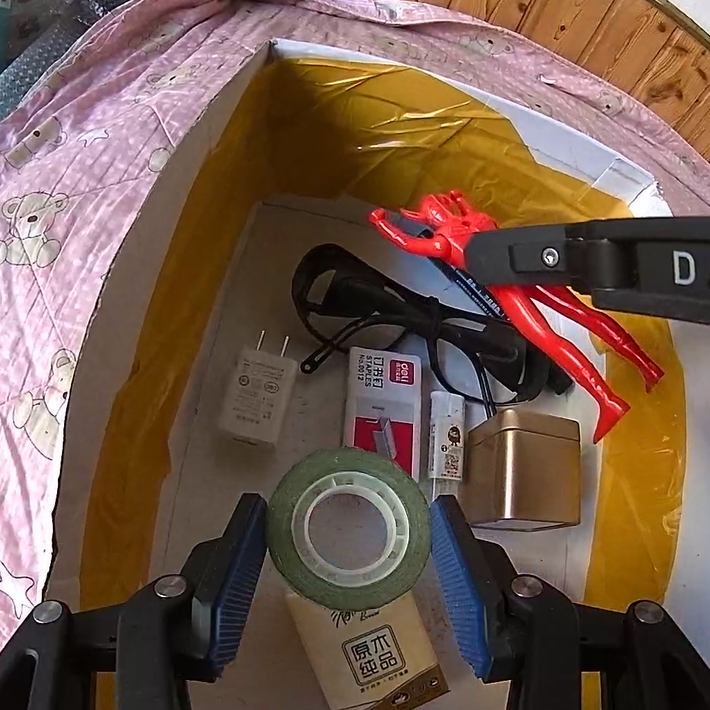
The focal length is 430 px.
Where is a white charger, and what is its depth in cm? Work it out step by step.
Location: (256, 391)
Edge pixels: (245, 441), (269, 353)
Size in the image = √((269 − 245)² + (441 − 353)²) = 91 px
Physical size ≈ 4.3 cm
Depth = focal length × physical size / size in the image = 430 × 4.3 / 91 = 20.3 cm
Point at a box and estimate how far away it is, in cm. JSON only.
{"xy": [237, 104], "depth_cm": 14.5}
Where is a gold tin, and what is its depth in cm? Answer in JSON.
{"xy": [527, 473], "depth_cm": 18.0}
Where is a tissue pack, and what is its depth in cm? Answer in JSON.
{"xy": [373, 661], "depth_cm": 15.7}
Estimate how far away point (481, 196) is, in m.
0.227
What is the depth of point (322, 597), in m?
0.110
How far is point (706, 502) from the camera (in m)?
0.127
